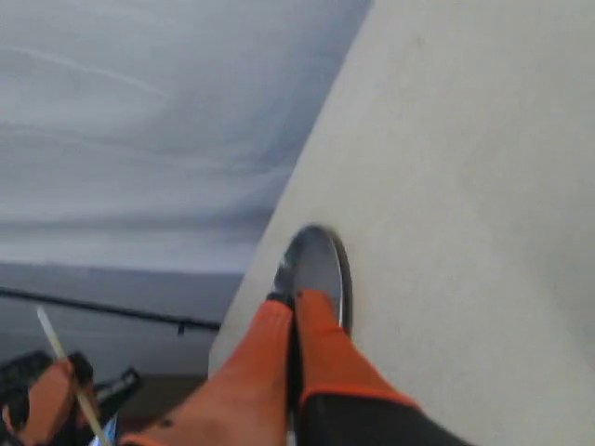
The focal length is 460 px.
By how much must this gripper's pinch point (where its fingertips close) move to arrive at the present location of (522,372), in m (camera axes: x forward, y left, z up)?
(0.155, -0.135, -0.069)

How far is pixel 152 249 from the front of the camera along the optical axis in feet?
3.300

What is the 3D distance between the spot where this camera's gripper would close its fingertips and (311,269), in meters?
0.500

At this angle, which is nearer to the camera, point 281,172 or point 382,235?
point 382,235

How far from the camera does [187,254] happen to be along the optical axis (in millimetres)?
1033

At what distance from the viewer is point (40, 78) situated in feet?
2.332

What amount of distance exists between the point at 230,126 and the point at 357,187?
35.0cm

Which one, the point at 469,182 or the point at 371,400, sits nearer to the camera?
the point at 371,400

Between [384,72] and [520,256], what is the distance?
0.310m

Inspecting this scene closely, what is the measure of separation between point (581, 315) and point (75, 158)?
79.9cm

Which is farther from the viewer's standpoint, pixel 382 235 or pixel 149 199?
pixel 149 199

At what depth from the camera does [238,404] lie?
68mm

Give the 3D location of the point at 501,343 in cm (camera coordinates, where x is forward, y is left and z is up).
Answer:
(29.4, -13.1, -9.0)

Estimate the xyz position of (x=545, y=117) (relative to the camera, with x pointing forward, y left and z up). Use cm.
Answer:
(29.8, -16.1, 5.5)

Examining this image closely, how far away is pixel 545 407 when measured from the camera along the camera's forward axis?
0.841 ft

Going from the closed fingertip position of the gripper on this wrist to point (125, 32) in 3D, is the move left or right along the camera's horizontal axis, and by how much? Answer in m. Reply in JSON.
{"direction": "left", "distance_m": 0.249}

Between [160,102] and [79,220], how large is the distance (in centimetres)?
33.1

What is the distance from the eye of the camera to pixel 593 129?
0.263 meters

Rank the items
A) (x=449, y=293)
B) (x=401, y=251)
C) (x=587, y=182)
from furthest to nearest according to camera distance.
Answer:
(x=401, y=251) > (x=449, y=293) > (x=587, y=182)

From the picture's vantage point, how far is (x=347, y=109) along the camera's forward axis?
2.052 feet

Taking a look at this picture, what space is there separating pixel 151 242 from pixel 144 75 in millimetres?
396

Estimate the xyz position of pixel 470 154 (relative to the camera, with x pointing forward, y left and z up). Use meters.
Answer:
(0.359, -0.136, 0.037)

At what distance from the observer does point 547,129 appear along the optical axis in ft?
0.969

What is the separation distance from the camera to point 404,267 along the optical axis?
414 millimetres

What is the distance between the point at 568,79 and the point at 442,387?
0.228m

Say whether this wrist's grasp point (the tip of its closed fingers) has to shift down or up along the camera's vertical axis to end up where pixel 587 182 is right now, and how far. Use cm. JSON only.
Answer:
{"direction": "up", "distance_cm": 4.3}

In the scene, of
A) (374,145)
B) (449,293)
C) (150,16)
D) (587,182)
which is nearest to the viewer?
(587,182)
